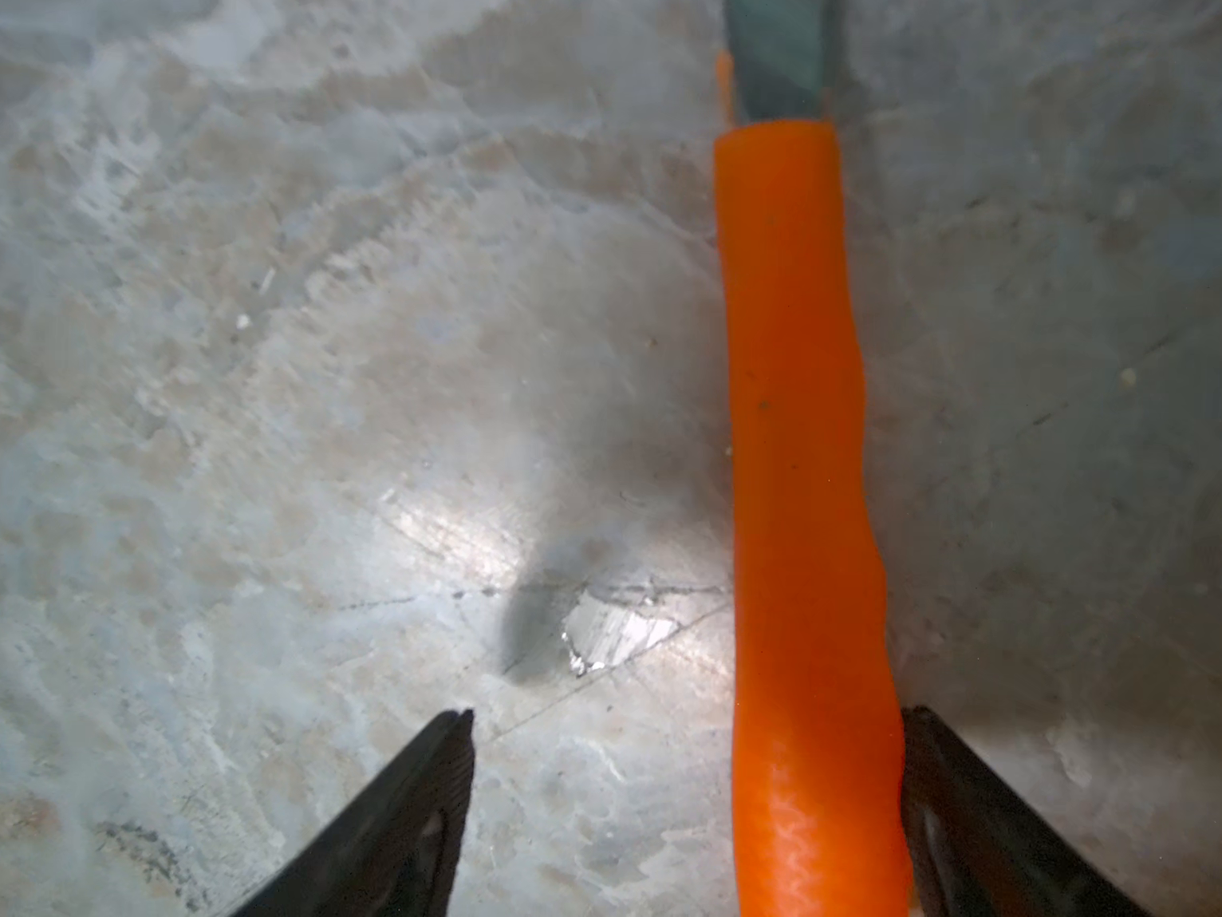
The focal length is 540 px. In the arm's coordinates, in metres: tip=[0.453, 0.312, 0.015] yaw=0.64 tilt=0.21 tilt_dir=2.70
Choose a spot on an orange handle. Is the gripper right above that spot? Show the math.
Orange handle: at (820, 848)
Where the gripper would land: (679, 703)
Gap right in the image ~ 0.023 m
Gap up in the image ~ -0.001 m
Image right, in the arm's axes = (cos(yaw), sin(yaw)) = (cos(0.64), sin(0.64)) = (0.802, 0.597)
Image up, in the arm's axes = (-sin(yaw), cos(yaw)) = (-0.597, 0.802)
Move = gap right * image right + gap up * image up = 0.023 * (0.802, 0.597) + (-0.001) * (-0.597, 0.802) = (0.019, 0.013) m
Goal = tip + move = (0.453, 0.312) + (0.019, 0.013) = (0.472, 0.325) m
Distance to move = sqrt(0.019**2 + 0.013**2) = 0.023 m
Lined up (within 0.02 m)? 0.023 >= 0.02, so no
